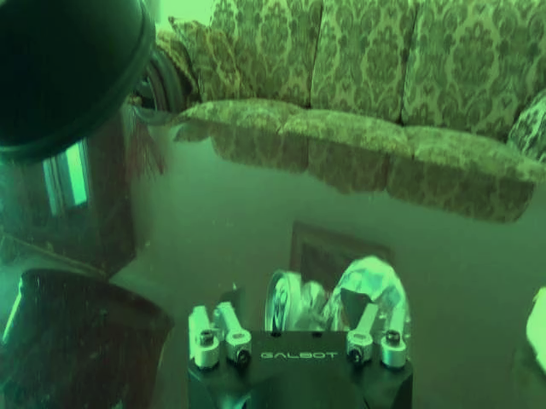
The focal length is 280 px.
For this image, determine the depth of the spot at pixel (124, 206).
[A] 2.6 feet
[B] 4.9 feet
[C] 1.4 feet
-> [C] 1.4 feet
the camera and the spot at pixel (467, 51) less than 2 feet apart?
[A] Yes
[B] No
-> [B] No
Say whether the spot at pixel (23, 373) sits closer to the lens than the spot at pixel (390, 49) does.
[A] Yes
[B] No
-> [A] Yes
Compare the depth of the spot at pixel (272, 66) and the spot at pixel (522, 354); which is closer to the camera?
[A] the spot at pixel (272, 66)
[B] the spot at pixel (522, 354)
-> [B] the spot at pixel (522, 354)
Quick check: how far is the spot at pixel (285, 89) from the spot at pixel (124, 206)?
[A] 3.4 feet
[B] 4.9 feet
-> [B] 4.9 feet
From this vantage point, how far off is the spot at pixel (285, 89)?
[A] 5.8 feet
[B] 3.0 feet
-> [A] 5.8 feet
